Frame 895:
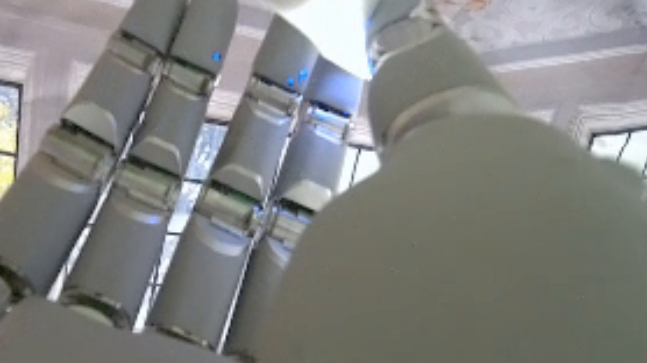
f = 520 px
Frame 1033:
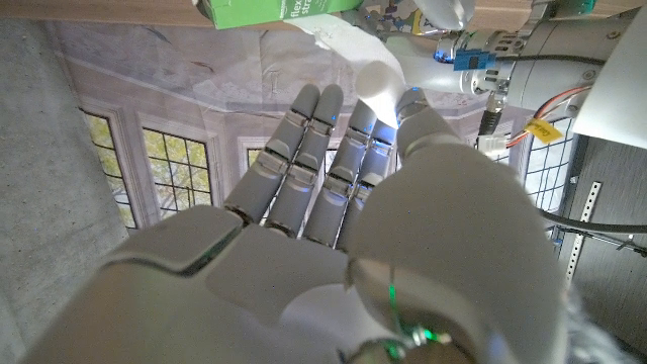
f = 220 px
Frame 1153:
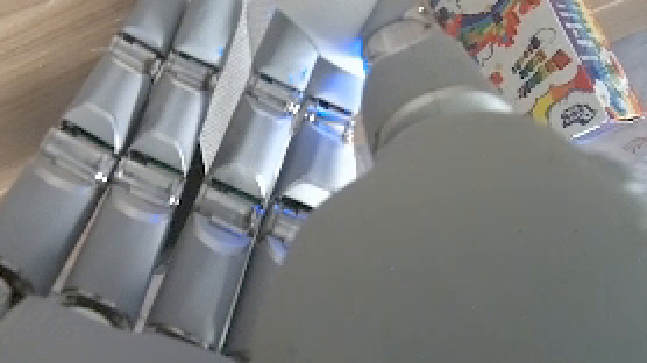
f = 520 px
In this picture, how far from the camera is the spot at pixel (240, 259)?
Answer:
10.6cm
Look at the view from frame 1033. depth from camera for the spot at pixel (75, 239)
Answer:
66.8cm
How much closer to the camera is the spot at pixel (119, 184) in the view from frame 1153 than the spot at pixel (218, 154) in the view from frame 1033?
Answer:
54.1cm
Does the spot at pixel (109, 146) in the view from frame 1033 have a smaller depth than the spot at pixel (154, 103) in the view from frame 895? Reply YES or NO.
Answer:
NO
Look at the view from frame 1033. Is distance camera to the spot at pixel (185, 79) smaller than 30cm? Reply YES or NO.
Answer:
NO
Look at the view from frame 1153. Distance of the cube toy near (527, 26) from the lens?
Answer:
37.2cm
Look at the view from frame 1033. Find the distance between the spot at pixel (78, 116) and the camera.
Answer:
67.9cm
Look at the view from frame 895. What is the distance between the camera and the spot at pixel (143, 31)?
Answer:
12.0cm
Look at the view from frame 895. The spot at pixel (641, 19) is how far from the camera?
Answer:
87.9cm
